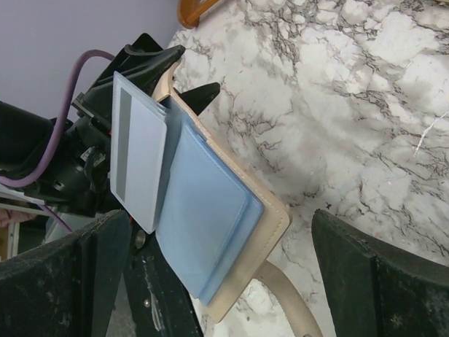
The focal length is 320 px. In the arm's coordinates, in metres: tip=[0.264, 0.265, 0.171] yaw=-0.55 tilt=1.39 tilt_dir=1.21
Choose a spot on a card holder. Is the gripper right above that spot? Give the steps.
Card holder: at (212, 209)
Where the gripper would land: (225, 217)
Error right in the picture ≈ -0.008 m
Error up in the picture ≈ 0.006 m
Picture right, in the arm's axes = (cos(yaw), sin(yaw)) = (cos(-0.55), sin(-0.55)) = (0.853, -0.523)
Picture up, in the arm's axes = (-sin(yaw), cos(yaw)) = (0.523, 0.853)
Move = error right * picture right + error up * picture up = -0.008 * (0.853, -0.523) + 0.006 * (0.523, 0.853) = (-0.004, 0.009) m
Target = tip + move = (0.264, 0.265) + (-0.004, 0.009) = (0.260, 0.274) m
Length of the move = sqrt((-0.004)^2 + 0.009^2) = 0.010 m
Lined up (within 0.02 m)? 0.010 < 0.02, so yes
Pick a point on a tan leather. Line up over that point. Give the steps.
Tan leather: at (305, 327)
Where the gripper would land: (225, 217)
Error right in the picture ≈ 0.007 m
Error up in the picture ≈ -0.048 m
Picture right, in the arm's axes = (cos(yaw), sin(yaw)) = (cos(-0.55), sin(-0.55)) = (0.853, -0.523)
Picture up, in the arm's axes = (-sin(yaw), cos(yaw)) = (0.523, 0.853)
Move = error right * picture right + error up * picture up = 0.007 * (0.853, -0.523) + (-0.048) * (0.523, 0.853) = (-0.019, -0.045) m
Target = tip + move = (0.264, 0.265) + (-0.019, -0.045) = (0.245, 0.220) m
Length of the move = sqrt((-0.019)^2 + (-0.045)^2) = 0.049 m
Already lined up (within 0.02 m)? 0.049 >= 0.02, so no
